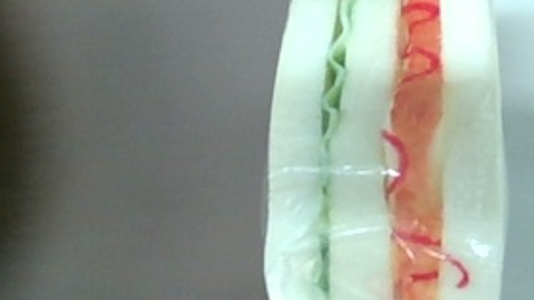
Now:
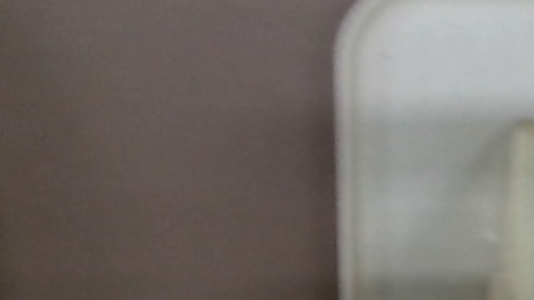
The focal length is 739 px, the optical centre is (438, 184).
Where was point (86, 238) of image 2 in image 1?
[155, 125]
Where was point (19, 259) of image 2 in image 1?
[85, 145]
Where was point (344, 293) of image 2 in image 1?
hidden
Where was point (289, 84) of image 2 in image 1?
out of view
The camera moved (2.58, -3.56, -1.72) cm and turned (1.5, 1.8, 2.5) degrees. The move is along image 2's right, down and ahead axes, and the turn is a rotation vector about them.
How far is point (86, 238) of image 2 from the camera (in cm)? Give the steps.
Match in image 1: (155, 125)
Lens distortion: small
Without the rotation = (155, 125) rotated by (-1.5, -1.8, -2.5) degrees = (127, 157)
Parallax in y = 157 - 238 = -81 px
Pixels from centre = 157 - 184 = -27 px
Depth = (focal length · move down - pixels from centre · move ahead) / parallax = (739 · (-3.56) - (-27) · (-1.72)) / (-81) = (-2630.84 - 46.44) / (-81) = -2677.28 / (-81) = 33.1 cm
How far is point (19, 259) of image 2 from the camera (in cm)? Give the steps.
Match in image 1: (85, 145)
Lens distortion: small
Without the rotation = (85, 145) rotated by (-1.5, -1.8, -2.5) degrees = (55, 180)
Parallax in y = 180 - 259 = -79 px
Pixels from centre = 180 - 184 = -4 px
Depth = (focal length · move down - pixels from centre · move ahead) / parallax = (739 · (-3.56) - (-4) · (-1.72)) / (-79) = (-2630.84 - 6.88) / (-79) = -2637.72 / (-79) = 33.4 cm
